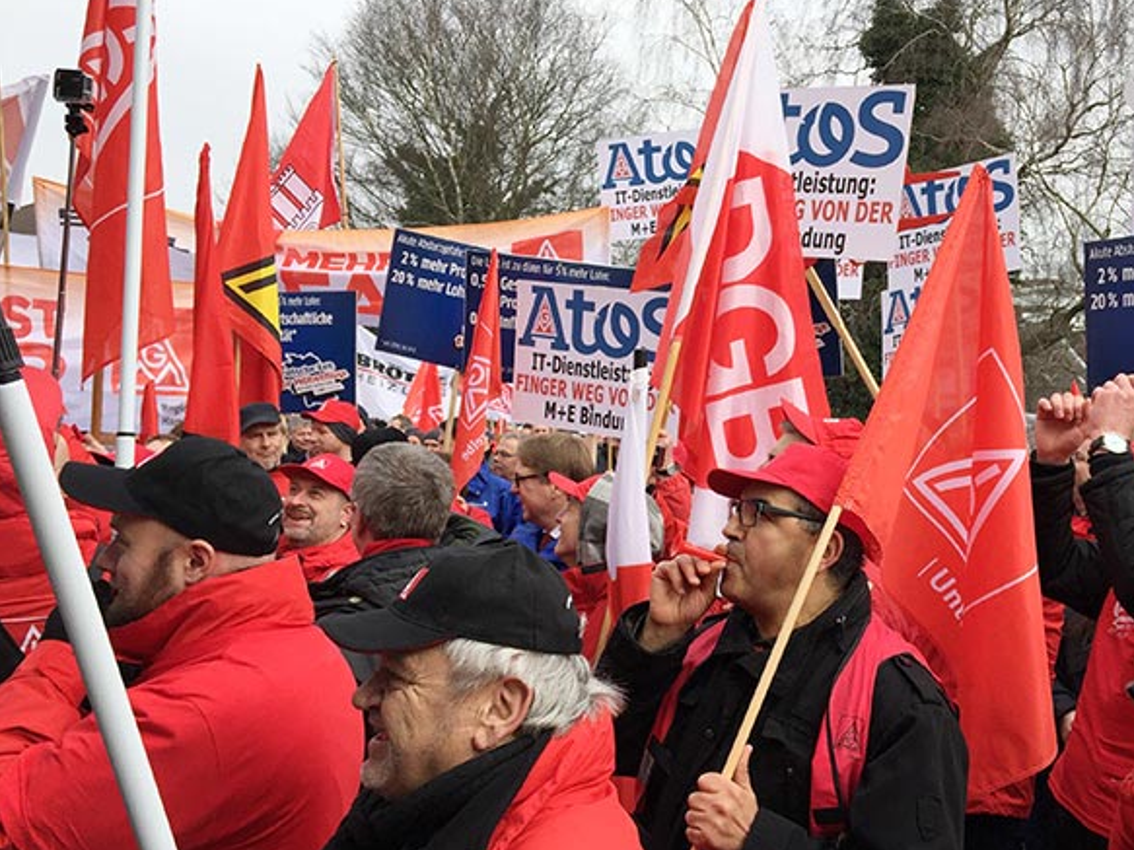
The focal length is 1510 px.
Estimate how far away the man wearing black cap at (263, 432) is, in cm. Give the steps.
Edge pixels: (267, 402), (268, 471)
True size ≈ 32.7 cm
Apparent size = sqrt((268 - 267)^2 + (471 - 402)^2) = 69 px
Depth = focal length * true size / apparent size = 1510 * 32.7 / 69 = 715.6 cm
